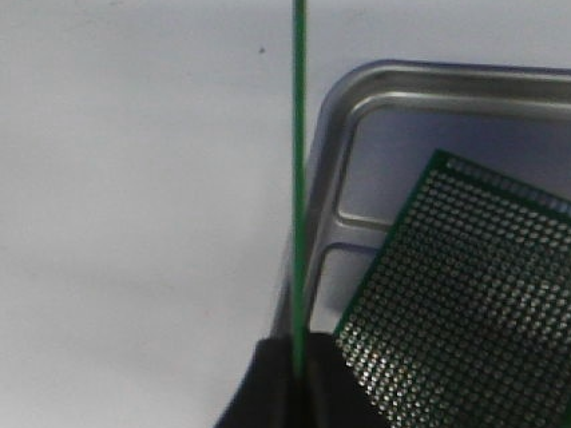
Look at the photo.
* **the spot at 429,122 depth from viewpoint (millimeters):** 191
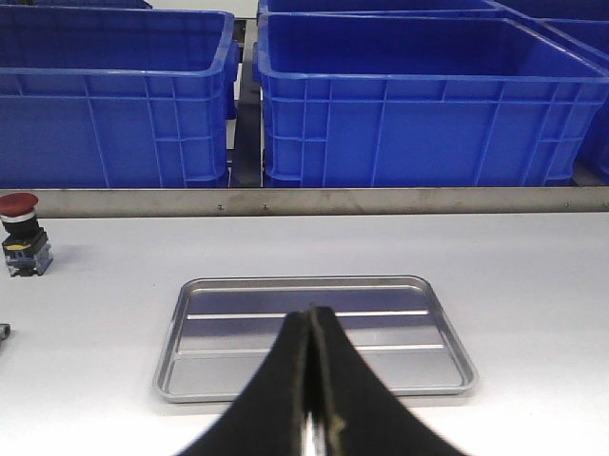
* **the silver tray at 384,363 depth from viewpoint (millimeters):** 368
